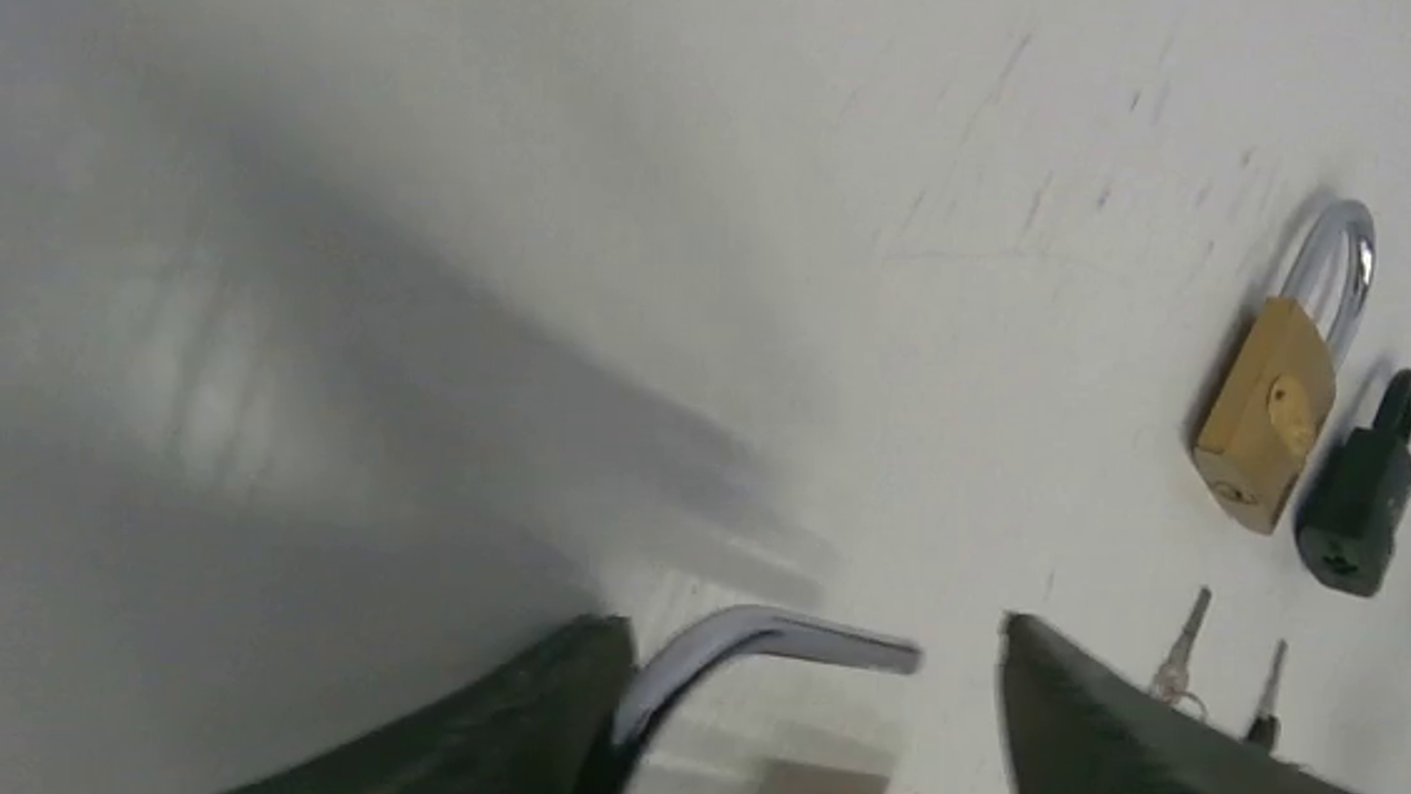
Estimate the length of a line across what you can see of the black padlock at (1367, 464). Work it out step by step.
True span ≈ 8.7 cm
Edge pixels: (1329, 584), (1397, 375)
Span in the image = √((1397 - 1329)² + (584 - 375)²) = 220 px
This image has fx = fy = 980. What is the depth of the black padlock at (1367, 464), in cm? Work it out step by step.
Distance from the camera = focal length × true span / span in the image = 980 × 8.7 / 220 = 38.8 cm
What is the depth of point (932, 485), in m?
0.197
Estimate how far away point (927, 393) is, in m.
0.187
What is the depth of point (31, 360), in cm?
9.0
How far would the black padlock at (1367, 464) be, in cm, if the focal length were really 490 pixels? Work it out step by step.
Distance from the camera = focal length × true span / span in the image = 490 × 8.7 / 220 = 19.4 cm
